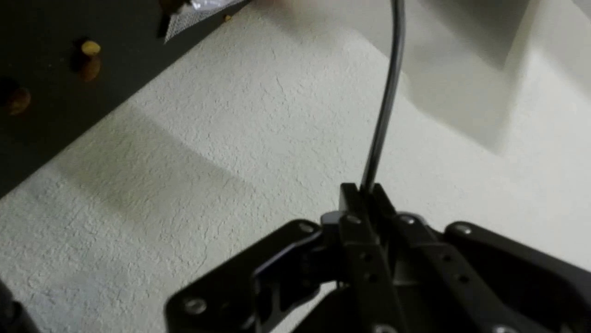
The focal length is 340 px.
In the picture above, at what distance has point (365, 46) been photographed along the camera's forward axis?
1.653ft

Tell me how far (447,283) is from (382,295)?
0.019 m

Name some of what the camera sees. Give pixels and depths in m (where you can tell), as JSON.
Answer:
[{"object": "wall", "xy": [277, 138], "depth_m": 0.386}, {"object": "spoon handle", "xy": [388, 96]}]

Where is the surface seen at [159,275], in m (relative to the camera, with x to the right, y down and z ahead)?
(-0.119, 0.093, 0.290)

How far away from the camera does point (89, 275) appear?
27.1 cm

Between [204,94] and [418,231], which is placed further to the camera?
[204,94]

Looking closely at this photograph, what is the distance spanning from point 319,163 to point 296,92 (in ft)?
0.313

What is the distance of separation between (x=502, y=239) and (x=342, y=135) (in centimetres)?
31.7

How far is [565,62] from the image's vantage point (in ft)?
2.510

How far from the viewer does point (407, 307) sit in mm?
87

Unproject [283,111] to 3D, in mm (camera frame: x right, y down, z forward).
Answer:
(-17, -67, 402)

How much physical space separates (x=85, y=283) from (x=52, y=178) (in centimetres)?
9.2

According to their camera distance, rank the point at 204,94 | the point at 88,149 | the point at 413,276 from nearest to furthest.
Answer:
the point at 413,276 < the point at 88,149 < the point at 204,94

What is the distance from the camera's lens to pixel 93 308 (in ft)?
0.868

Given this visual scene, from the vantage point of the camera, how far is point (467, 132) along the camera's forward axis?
53.2 cm

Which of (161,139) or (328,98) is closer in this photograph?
(161,139)

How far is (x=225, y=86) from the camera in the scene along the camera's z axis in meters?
0.382

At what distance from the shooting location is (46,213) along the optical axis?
273mm
